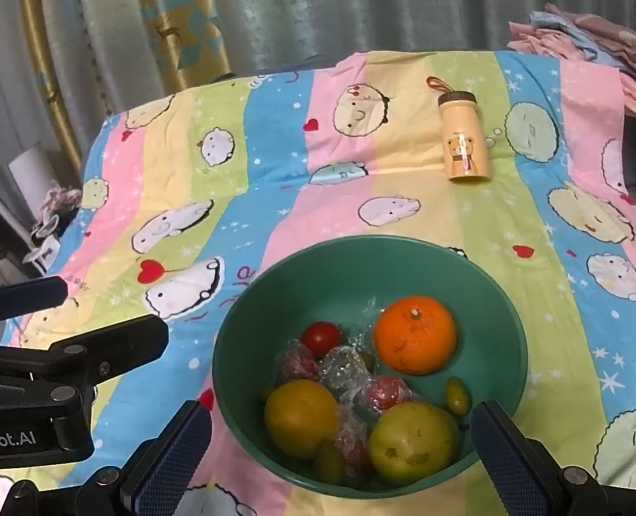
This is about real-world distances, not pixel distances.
Q1. Give an estimate of the distance between point (306,415) and point (577,391). Tell me briefly.
A1. Around 22.4 centimetres, point to point.

Q2. Work out how far point (306,415) is from the camera's viewpoint. Tell me briefly.
A2. About 20.7 centimetres from the camera.

Q3. Point (285,131) vs point (124,369), which is nearer the lens? Tell me briefly.
A3. It looks like point (124,369) is nearer.

Q4. How far is point (577,391) from me, looking through this camera? Tell me briefly.
A4. Depth: 21.4 centimetres.

